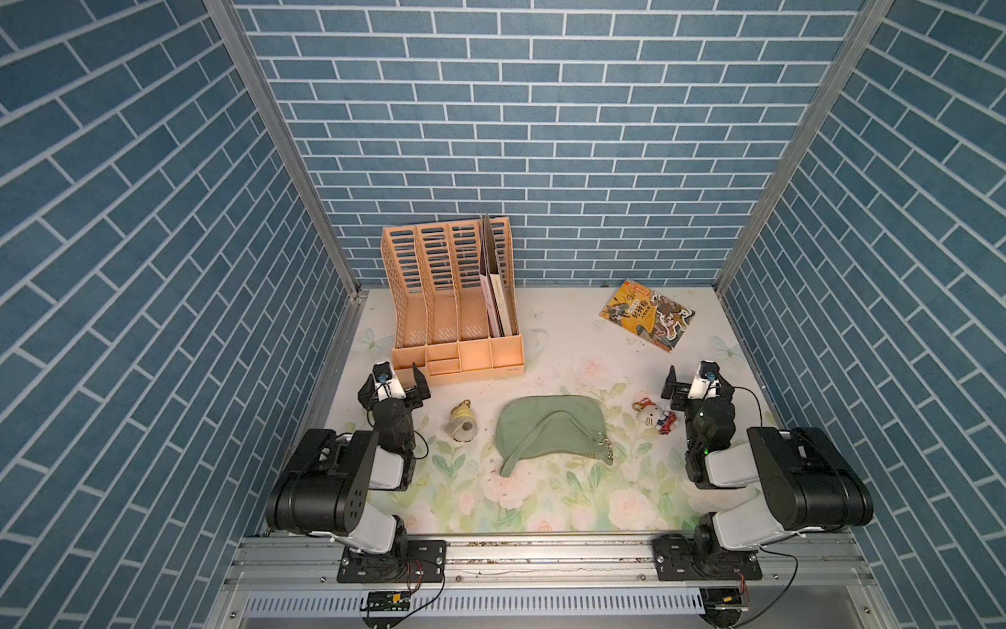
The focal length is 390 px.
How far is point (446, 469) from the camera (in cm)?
86.8
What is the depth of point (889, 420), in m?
0.697
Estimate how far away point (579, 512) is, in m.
0.823
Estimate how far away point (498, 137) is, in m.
0.901
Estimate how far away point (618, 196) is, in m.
1.021
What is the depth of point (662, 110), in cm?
85.5
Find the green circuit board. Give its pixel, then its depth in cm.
(382, 600), 73.3 cm
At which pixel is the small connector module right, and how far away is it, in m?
(723, 606), 0.714 m
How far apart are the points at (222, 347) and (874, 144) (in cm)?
128.6
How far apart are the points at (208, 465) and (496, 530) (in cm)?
54.4
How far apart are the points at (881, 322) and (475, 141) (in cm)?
90.6
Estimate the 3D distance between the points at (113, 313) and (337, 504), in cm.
41.9
